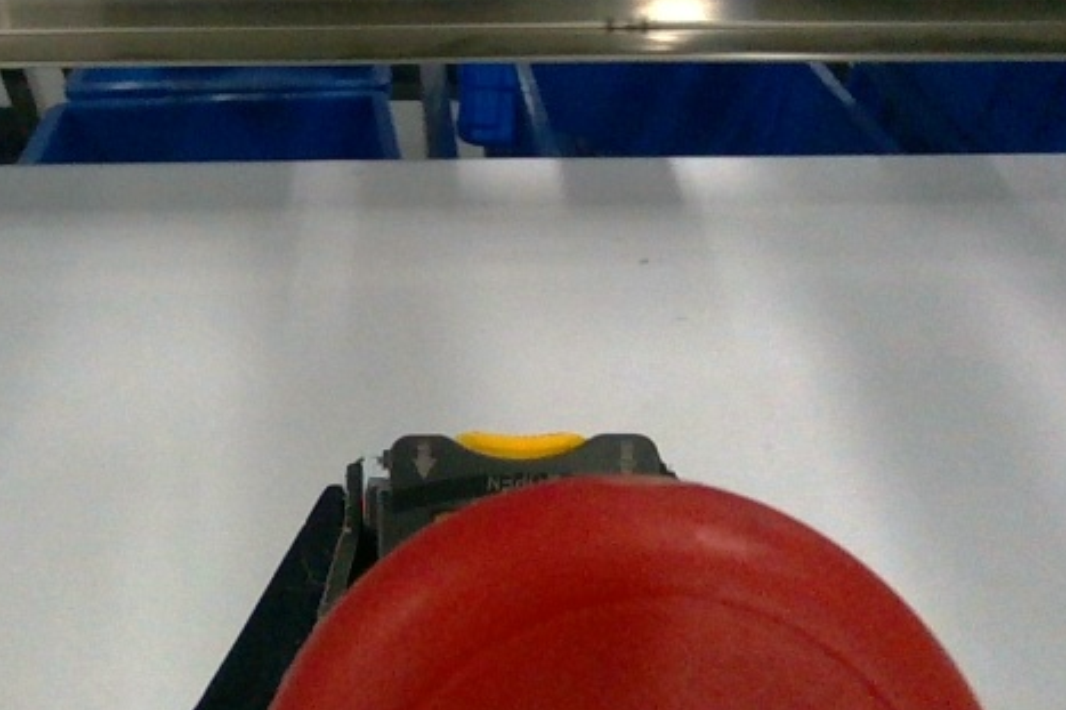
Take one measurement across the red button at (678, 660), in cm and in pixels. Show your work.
Real size ≈ 4.6 cm
Edge pixels: (295, 660), (950, 660)
Size in pixels = 950 - 295 = 655 px
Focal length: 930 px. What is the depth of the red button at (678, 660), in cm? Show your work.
Distance = focal length × real size / size in pixels = 930 × 4.6 / 655 = 6.5 cm
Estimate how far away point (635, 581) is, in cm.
6.5
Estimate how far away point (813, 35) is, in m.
0.368
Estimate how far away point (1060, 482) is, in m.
0.336
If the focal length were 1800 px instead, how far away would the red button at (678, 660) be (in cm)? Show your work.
Distance = focal length × real size / size in pixels = 1800 × 4.6 / 655 = 12.6 cm
